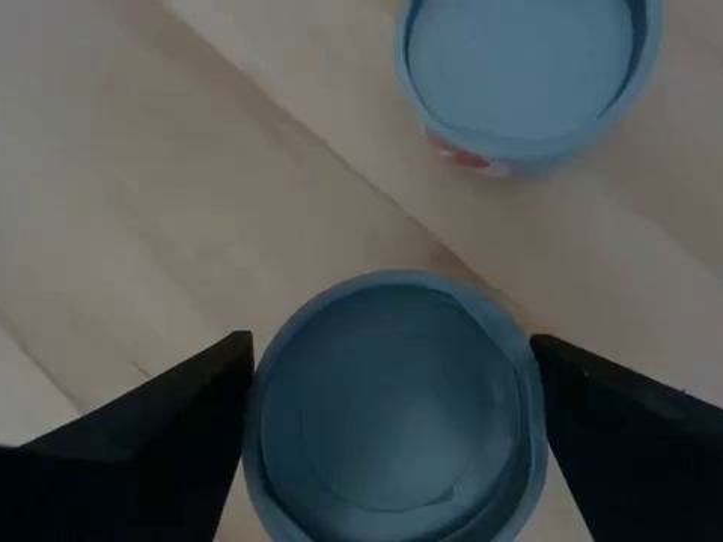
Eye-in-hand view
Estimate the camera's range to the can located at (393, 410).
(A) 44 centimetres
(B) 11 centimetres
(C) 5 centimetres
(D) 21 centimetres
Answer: (B) 11 centimetres
